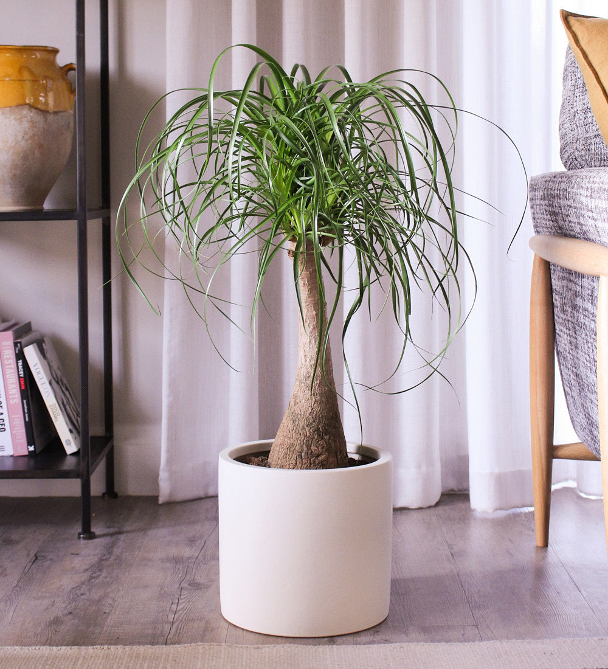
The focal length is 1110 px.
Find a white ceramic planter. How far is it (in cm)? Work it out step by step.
Pixel: (304, 546)
Endpoints: (234, 448), (365, 629)
Size in the image = sqrt((365 - 234)^2 + (629 - 448)^2) = 223 px
Actual size: about 36.7 cm
Depth = focal length * actual size / size in the image = 1110 * 36.7 / 223 = 182.7 cm
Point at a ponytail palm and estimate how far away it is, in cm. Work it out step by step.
Pixel: (307, 212)
Endpoints: (244, 45), (345, 463)
Size in the image = sqrt((345 - 244)^2 + (463 - 45)^2) = 430 px
Actual size: about 72.2 cm
Depth = focal length * actual size / size in the image = 1110 * 72.2 / 430 = 186.4 cm
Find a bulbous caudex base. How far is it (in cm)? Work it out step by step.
Pixel: (310, 391)
Endpoints: (310, 247), (310, 467)
Size in the image = 467 - 247 = 220 px
Actual size: about 37.5 cm
Depth = focal length * actual size / size in the image = 1110 * 37.5 / 220 = 189.2 cm
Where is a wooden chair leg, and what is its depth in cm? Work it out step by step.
Pixel: (542, 393)
Endpoints: (540, 256), (542, 546)
Size in the image = sqrt((542 - 540)^2 + (546 - 256)^2) = 290 px
Actual size: about 56.5 cm
Depth = focal length * actual size / size in the image = 1110 * 56.5 / 290 = 216.3 cm
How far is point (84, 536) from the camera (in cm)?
229.4
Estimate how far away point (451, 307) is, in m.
2.54
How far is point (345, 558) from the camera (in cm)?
182.8
